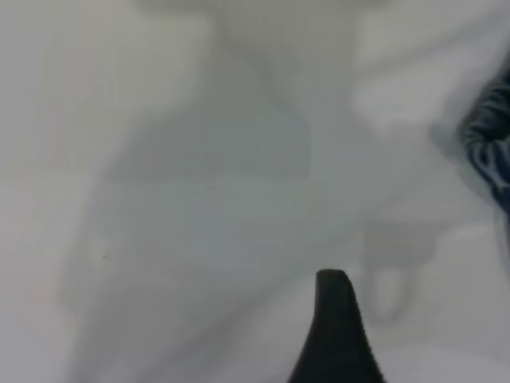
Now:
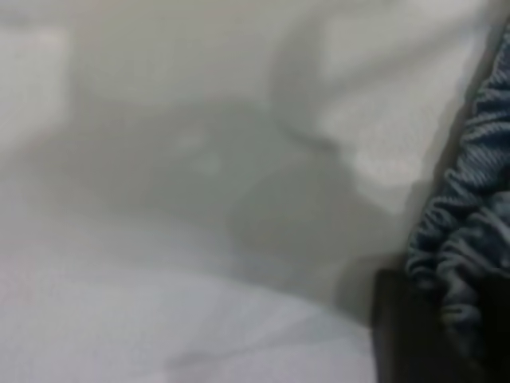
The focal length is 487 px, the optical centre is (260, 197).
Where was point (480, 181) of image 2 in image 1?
out of view
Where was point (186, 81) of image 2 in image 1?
out of view
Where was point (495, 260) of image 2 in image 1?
out of view
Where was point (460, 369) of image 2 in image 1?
on the gripper
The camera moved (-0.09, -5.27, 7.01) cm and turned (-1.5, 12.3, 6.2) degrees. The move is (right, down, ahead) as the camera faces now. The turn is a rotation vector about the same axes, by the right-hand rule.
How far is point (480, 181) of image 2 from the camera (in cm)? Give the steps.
In image 1: out of view, so can't triangulate
Estimated depth ≈ 11.6 cm
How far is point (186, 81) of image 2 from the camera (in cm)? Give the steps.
In image 1: out of view, so can't triangulate
Estimated depth ≈ 10.1 cm
